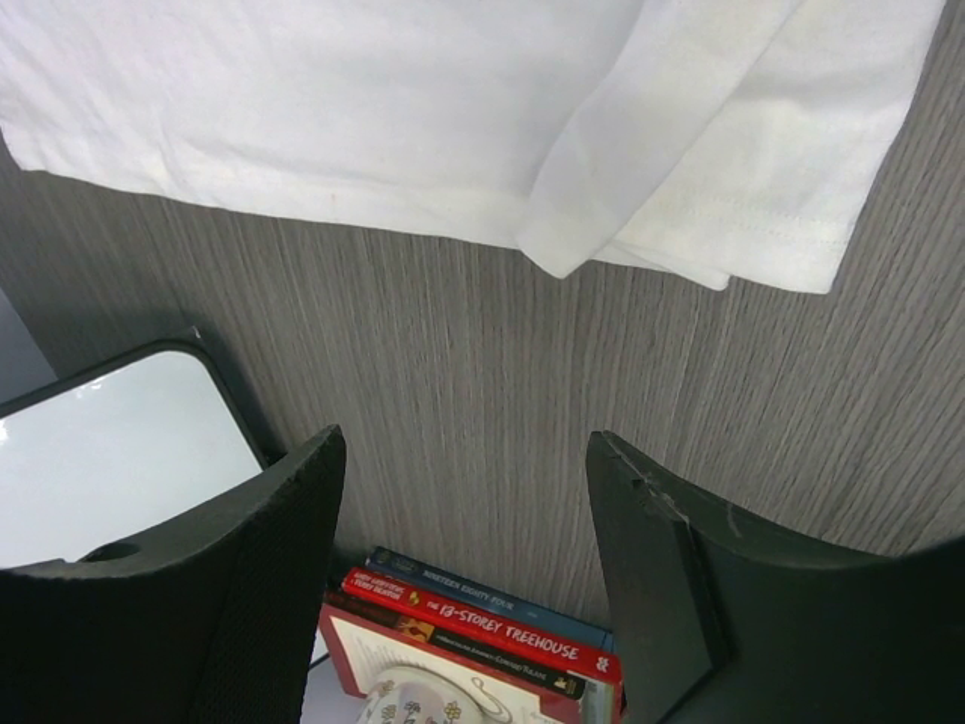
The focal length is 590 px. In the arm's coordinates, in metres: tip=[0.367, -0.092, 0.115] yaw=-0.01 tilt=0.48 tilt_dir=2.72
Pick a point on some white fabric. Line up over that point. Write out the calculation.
White fabric: pixel (430, 86)
Spot straight below the gripper: (587, 259)
Error right in the image ≈ -0.063 m
Error up in the image ≈ 0.053 m
Image right, in the arm's axes = (cos(yaw), sin(yaw)) = (cos(-0.01), sin(-0.01)) = (1.000, -0.010)
Image up, in the arm's axes = (-sin(yaw), cos(yaw)) = (0.010, 1.000)
Move = error right × image right + error up × image up = -0.063 × (1.000, -0.010) + 0.053 × (0.010, 1.000) = (-0.062, 0.054) m
Goal = tip + move = (0.367, -0.092) + (-0.062, 0.054) = (0.305, -0.038) m
Distance to move = √((-0.062)² + 0.054²) = 0.082 m
Lined up to begin with (within 0.02 m)? 0.082 ≥ 0.02, so no
